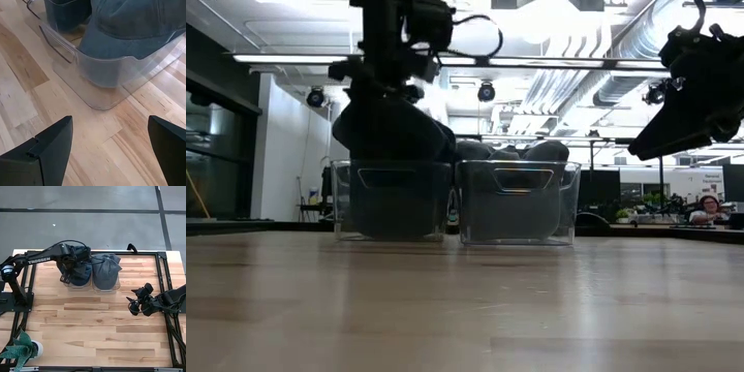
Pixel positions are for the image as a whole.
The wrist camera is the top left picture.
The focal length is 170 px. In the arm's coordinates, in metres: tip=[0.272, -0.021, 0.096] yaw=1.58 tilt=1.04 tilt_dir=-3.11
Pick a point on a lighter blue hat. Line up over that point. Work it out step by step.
Lighter blue hat: at (146, 20)
Where the gripper would land: (109, 169)
Error right in the image: about 0.046 m
Error up in the image: about 0.139 m
Image right, in the arm's axes = (cos(yaw), sin(yaw)) = (cos(1.58), sin(1.58)) = (-0.009, 1.000)
Image up, in the arm's axes = (-sin(yaw), cos(yaw)) = (-1.000, -0.009)
Move = error right * image right + error up * image up = 0.046 * (-0.009, 1.000) + 0.139 * (-1.000, -0.009) = (-0.139, 0.045) m
Target = tip + move = (0.272, -0.021) + (-0.139, 0.045) = (0.133, 0.024) m
Length of the move = sqrt((-0.139)^2 + 0.045^2) = 0.146 m
Lined up to begin with (within 0.02 m)? 0.146 >= 0.02, so no
